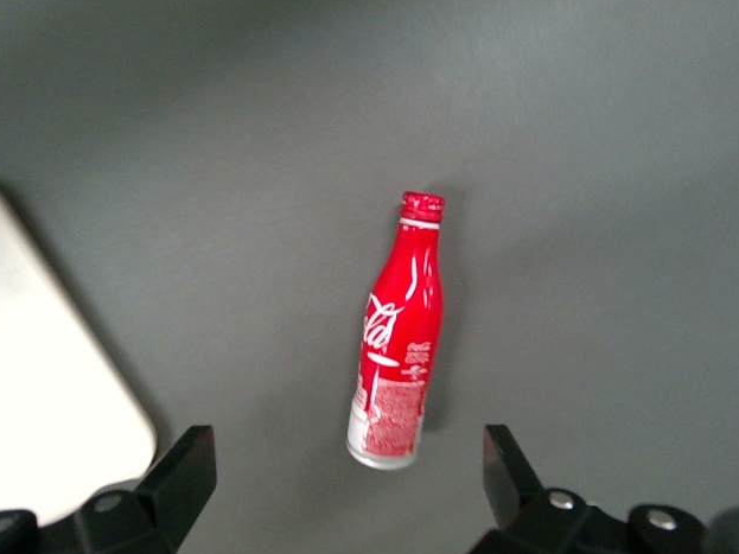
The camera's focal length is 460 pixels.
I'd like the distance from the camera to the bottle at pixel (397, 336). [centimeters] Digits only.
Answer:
29.0
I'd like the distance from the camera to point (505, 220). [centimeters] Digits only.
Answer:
32.1
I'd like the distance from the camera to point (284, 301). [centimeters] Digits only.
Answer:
34.0
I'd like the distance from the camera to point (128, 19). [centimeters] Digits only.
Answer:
31.0
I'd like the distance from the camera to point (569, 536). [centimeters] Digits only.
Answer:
8.3
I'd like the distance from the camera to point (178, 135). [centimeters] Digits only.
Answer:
32.2
